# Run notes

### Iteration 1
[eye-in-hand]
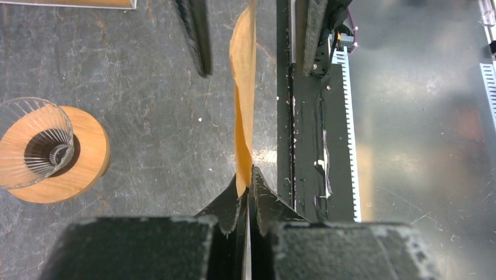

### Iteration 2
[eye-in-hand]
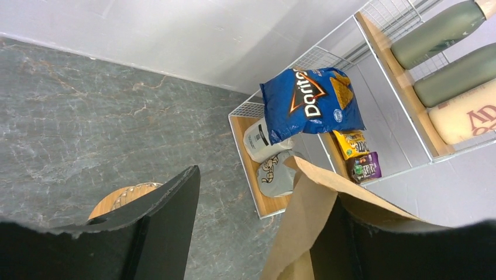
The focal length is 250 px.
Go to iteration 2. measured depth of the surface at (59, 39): 0.491 m

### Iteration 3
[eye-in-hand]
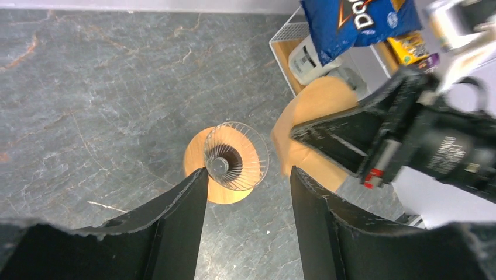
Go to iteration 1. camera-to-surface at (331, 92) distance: 0.531 m
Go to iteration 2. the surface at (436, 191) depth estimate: 0.591 m
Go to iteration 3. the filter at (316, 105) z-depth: 0.239 m
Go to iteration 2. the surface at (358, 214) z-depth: 0.079 m
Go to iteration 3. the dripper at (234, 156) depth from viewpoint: 0.395 m
